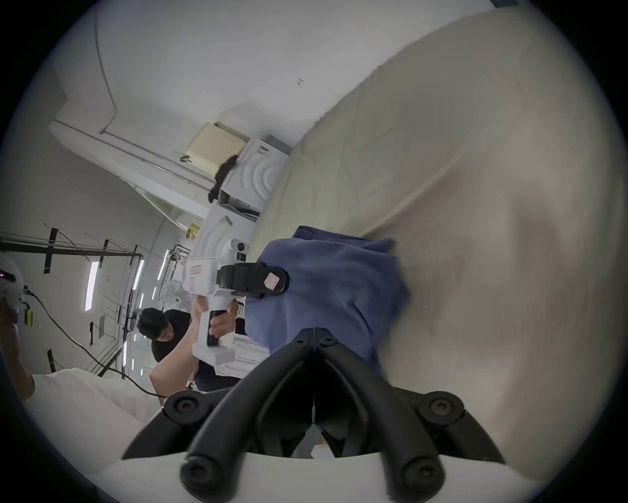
The surface at (x=198, y=207) is at a depth of 6.6 feet.
The surface at (x=271, y=220) appears at a camera distance of 2.5 feet.
From the lens, the surface at (x=221, y=152) is about 4.5 feet away.
Between the surface at (x=150, y=231) and the surface at (x=367, y=223), the greater distance from the camera belongs to the surface at (x=150, y=231).
The 3D distance between the surface at (x=221, y=152) and the surface at (x=382, y=133) comes to 5.1 feet.
The image puts the surface at (x=382, y=133) at a depth of 1.0 feet.
In the real scene, the surface at (x=198, y=207) and the surface at (x=367, y=223) are separated by 7.9 feet, point to point.
